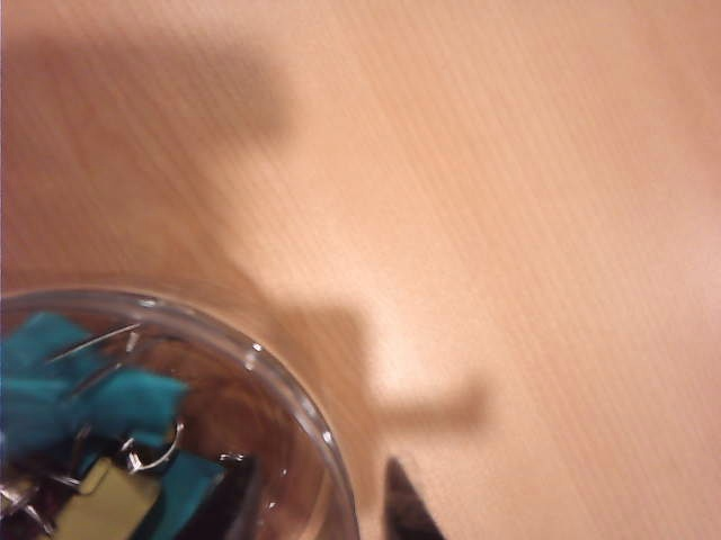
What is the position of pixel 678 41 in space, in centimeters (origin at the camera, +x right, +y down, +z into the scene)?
(10.5, -7.6, 17.2)

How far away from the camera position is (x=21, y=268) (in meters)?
0.14

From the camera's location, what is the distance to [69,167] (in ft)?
0.46

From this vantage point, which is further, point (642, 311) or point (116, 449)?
point (642, 311)

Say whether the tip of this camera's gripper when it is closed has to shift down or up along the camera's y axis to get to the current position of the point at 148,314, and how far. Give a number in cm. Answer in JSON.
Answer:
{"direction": "up", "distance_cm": 2.5}

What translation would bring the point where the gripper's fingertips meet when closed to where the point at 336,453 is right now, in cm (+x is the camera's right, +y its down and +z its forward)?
(0.0, 1.7, 5.4)

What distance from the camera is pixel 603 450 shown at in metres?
0.17

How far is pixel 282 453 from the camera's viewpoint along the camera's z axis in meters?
0.15

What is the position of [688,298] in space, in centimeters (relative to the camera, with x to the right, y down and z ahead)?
(11.0, 1.0, 17.5)

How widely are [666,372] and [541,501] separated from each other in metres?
0.06

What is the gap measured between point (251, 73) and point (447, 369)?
0.11m

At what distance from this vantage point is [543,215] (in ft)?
0.54

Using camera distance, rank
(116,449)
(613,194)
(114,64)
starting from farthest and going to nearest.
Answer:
(613,194) > (114,64) > (116,449)

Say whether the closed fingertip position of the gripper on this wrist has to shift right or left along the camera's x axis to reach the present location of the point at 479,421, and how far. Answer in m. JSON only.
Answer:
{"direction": "right", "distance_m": 0.045}

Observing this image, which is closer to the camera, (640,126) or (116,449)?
(116,449)

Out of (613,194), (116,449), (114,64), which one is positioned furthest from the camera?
(613,194)

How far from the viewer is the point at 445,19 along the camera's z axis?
0.519 ft

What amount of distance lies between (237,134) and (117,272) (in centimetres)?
5.1

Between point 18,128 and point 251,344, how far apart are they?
0.281 ft

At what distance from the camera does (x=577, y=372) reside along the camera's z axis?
0.17 metres

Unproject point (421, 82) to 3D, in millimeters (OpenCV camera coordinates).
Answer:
(17, -57, 157)

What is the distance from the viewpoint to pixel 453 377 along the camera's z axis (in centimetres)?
16.2

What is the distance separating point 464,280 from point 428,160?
1.55 inches

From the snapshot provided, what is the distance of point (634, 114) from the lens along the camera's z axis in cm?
17.0

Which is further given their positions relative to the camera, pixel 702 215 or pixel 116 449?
pixel 702 215

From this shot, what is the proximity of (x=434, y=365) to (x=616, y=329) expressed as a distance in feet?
0.21

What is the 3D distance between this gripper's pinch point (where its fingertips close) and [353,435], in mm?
62
